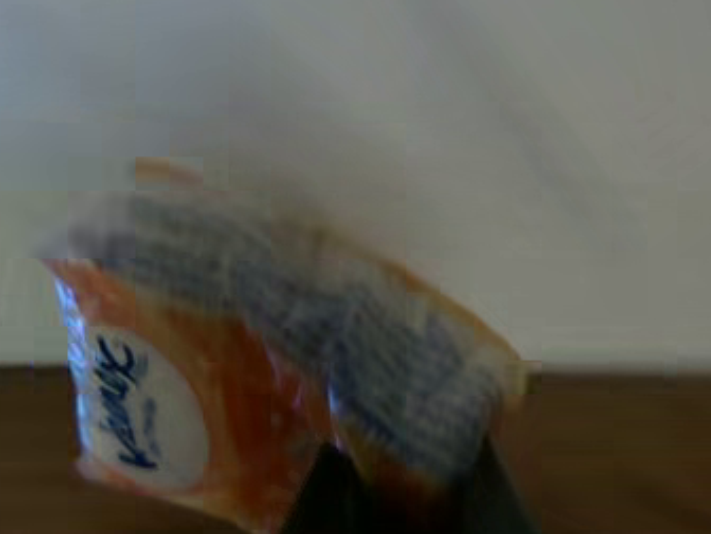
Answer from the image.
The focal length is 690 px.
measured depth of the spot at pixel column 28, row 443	31.2cm.
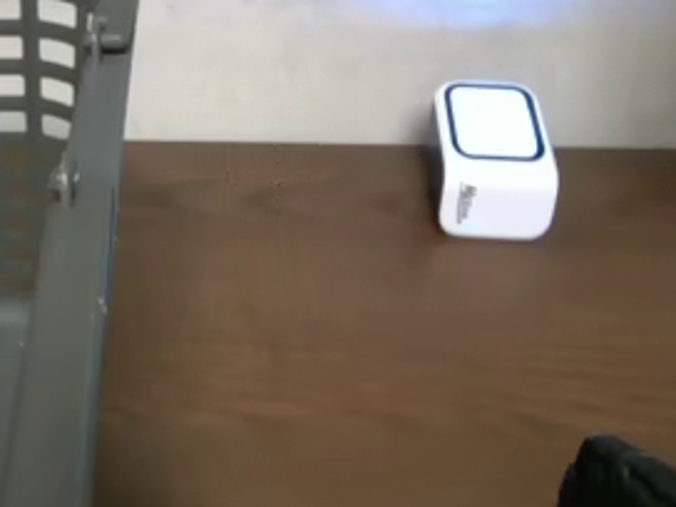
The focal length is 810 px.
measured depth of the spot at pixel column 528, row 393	55.7cm.
